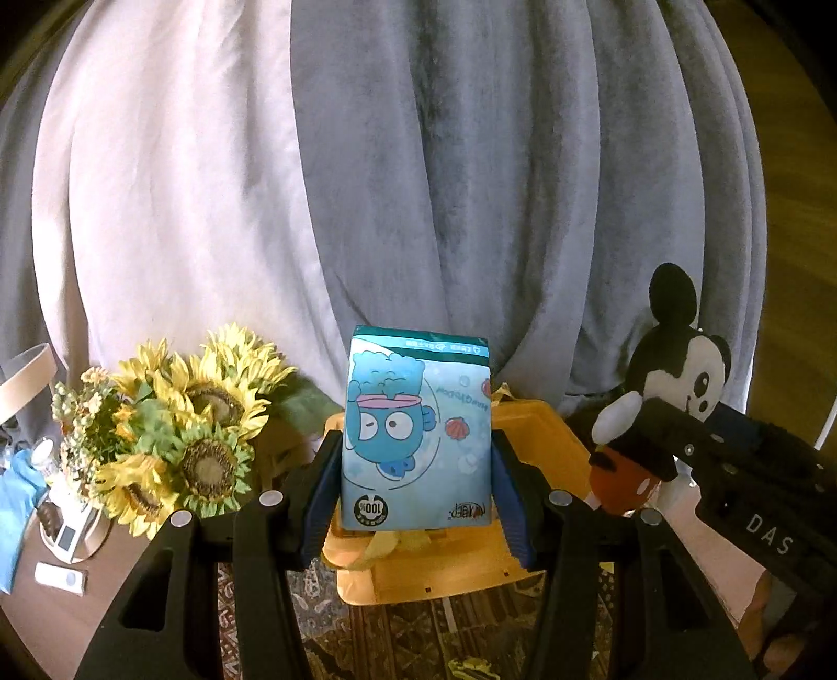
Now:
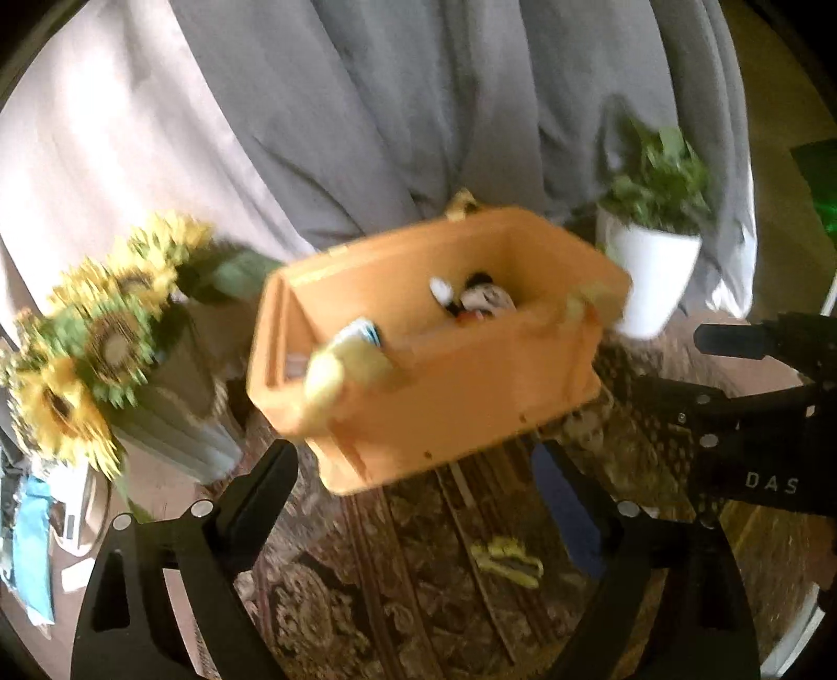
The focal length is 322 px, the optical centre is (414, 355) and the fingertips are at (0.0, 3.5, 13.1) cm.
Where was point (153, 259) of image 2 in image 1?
[242, 391]
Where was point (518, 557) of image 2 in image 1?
[483, 672]
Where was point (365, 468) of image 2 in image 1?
[377, 588]
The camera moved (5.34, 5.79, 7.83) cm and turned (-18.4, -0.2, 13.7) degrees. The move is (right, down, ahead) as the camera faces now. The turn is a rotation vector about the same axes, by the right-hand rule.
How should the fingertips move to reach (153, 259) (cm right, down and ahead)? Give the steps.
In image 1: (242, 391)
Lens distortion: too large to triangulate
Estimated depth ≈ 18.3 cm
Right of the camera ≈ -20.7 cm
Down from the camera ≈ -7.5 cm
From the fingertips = (right, down, depth) - fingertips = (-20.7, -7.5, 18.3) - (0.0, 3.5, 13.1) = (-20.7, -11.0, 5.2) cm
Would closing now pinch that exact spot? no
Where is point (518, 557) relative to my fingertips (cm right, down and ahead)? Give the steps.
In image 1: (483, 672)
Lens distortion: too large to triangulate
Estimated depth ≈ 19.4 cm
Right of the camera ≈ 7.7 cm
Down from the camera ≈ 14.9 cm
From the fingertips = (right, down, depth) - fingertips = (7.7, 14.9, 19.4) - (0.0, 3.5, 13.1) = (7.7, 11.4, 6.3) cm
Would closing now pinch that exact spot? no
